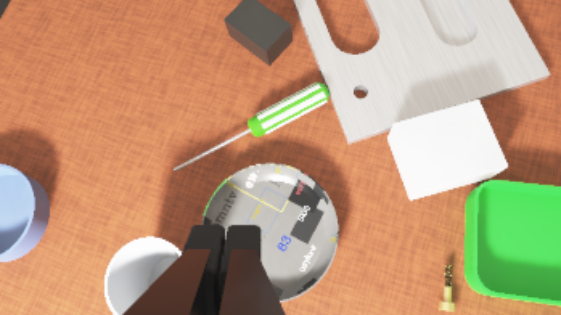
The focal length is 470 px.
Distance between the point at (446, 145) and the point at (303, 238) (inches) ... 5
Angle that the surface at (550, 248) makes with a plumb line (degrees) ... 90
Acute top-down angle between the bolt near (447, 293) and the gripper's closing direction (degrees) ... 82
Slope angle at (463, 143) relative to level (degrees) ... 0
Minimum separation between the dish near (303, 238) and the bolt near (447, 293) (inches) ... 3
